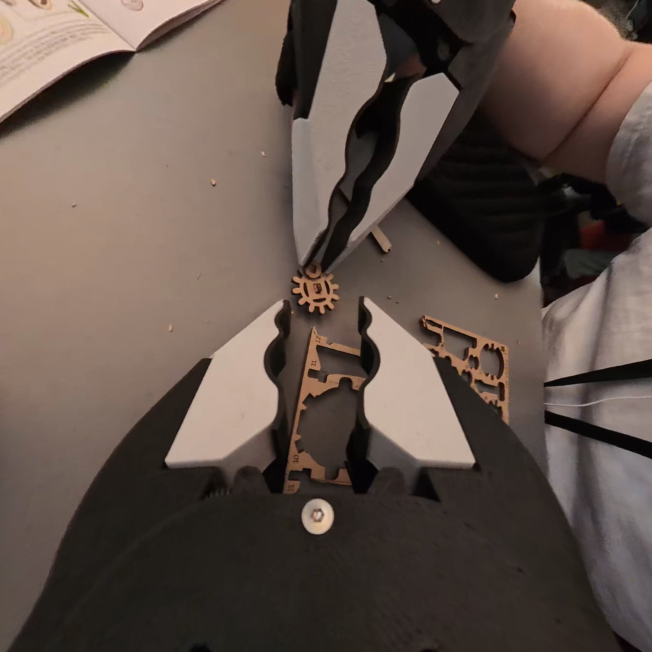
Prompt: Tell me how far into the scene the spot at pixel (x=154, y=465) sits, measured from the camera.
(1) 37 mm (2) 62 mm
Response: 2

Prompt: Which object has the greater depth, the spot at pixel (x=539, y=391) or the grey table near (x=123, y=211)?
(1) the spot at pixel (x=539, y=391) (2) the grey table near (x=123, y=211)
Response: 1

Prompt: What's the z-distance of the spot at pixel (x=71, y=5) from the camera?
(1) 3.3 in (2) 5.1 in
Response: 2

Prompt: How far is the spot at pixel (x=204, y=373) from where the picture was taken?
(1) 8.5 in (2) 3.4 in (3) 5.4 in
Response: 2

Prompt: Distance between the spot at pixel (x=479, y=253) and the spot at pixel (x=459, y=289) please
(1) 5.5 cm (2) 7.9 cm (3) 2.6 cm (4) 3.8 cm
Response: 4

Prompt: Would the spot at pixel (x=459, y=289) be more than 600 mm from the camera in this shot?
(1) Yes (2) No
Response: 2

